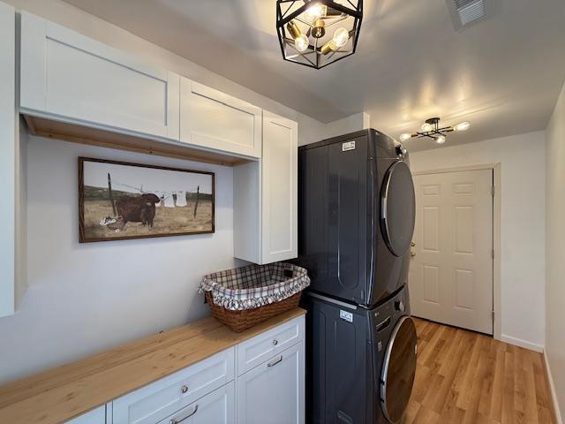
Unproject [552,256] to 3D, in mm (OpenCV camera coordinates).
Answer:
(2320, 383, 2000)

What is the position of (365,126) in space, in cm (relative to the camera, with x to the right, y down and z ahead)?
(72, -75, 204)

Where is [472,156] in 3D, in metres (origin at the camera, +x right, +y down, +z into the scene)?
(2.35, -0.68, 2.87)

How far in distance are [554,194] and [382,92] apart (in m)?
1.64

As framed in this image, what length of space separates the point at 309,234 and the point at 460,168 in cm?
252

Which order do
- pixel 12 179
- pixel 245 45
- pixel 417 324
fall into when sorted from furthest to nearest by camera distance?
pixel 417 324, pixel 245 45, pixel 12 179

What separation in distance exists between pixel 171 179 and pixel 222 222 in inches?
16.1

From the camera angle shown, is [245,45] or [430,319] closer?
[245,45]

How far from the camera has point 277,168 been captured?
1.48 m

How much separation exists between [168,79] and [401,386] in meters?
2.16

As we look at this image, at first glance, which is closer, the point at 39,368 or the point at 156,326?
the point at 39,368

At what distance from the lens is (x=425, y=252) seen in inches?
125

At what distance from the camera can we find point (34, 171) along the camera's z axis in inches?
37.3

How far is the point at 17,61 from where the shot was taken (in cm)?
71

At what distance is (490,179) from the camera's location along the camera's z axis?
2777mm

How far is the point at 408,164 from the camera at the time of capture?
5.59 feet

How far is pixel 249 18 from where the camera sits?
1052mm

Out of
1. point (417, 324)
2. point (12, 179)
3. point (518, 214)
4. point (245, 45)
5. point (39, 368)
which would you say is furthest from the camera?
point (417, 324)

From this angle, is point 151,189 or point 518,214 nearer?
point 151,189

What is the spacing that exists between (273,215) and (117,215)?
81 centimetres

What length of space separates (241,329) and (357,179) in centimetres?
104

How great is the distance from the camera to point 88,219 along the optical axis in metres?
1.05

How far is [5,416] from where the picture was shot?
710 mm
